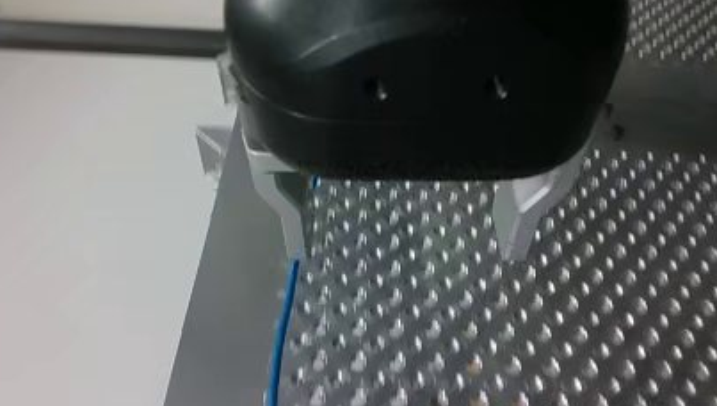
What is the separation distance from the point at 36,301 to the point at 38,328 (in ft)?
0.064

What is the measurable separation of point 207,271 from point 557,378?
197 millimetres

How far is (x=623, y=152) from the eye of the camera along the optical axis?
0.395 m

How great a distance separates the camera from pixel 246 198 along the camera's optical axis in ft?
1.140

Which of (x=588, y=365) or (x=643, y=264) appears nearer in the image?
(x=588, y=365)

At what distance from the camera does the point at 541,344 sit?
0.935 ft

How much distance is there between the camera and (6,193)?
369 millimetres

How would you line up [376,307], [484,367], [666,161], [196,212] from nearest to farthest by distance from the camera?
[484,367], [376,307], [196,212], [666,161]

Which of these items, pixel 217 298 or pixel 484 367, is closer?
pixel 484 367

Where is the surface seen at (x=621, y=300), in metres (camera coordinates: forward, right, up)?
(0.307, 0.151, -0.056)

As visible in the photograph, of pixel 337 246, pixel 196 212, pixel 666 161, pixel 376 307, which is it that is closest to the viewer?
pixel 376 307

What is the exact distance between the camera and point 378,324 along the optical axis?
0.946 ft

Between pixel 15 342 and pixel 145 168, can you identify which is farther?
pixel 145 168

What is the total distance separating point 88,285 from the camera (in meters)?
0.309

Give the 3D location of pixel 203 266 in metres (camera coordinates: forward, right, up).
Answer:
(0.310, -0.088, -0.036)

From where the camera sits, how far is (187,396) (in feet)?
0.851

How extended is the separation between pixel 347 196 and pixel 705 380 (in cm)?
22.3

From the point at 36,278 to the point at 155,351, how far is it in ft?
0.302

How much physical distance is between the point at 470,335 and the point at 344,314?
2.73 inches

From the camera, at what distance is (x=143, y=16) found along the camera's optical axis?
54.6cm

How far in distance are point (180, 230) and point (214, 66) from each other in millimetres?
218

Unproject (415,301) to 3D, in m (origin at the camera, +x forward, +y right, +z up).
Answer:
(0.299, 0.032, -0.055)

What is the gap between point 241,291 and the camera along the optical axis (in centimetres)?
30.0
